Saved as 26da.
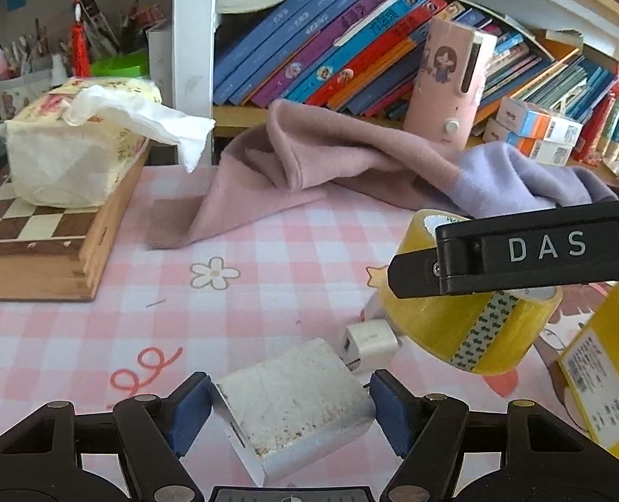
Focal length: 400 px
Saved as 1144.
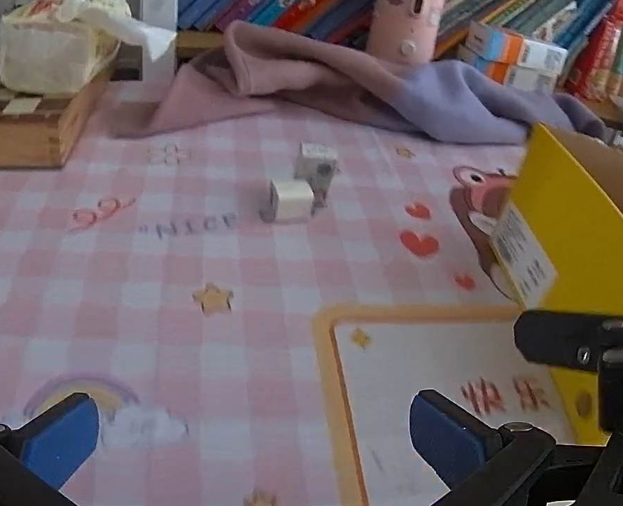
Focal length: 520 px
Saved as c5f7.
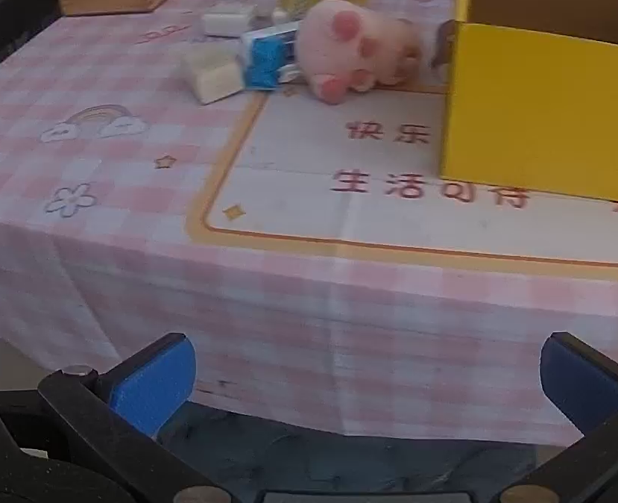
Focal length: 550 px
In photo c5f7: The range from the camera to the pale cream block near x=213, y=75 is 0.451m.
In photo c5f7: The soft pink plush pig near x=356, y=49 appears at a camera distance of 0.420m.
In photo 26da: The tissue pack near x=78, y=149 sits 0.241m from the camera.
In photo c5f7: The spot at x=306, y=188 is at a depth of 0.378m.
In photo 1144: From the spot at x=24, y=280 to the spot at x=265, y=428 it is 0.191m.
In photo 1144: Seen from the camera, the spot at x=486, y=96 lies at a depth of 0.586m.
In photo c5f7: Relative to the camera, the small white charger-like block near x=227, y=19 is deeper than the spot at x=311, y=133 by 0.124m.
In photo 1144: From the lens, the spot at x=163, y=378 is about 0.278m away.
